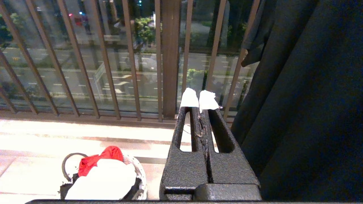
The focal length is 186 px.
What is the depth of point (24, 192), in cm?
110.4
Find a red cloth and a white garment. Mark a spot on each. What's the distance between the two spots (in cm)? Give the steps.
Red cloth: at (96, 159), depth ≈ 86.6 cm
White garment: at (104, 184), depth ≈ 72.2 cm
Gap in the image plane ≈ 11.2 cm
Depth gap = 86.6 − 72.2 = 14.4 cm
Total distance = √(gap in the image plane² + depth gap²) = √(11.2² + 14.4²) = 18.2 cm
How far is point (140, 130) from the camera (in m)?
1.138
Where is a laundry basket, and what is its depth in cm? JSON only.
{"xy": [139, 177], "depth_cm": 86.2}
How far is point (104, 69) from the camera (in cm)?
93.2
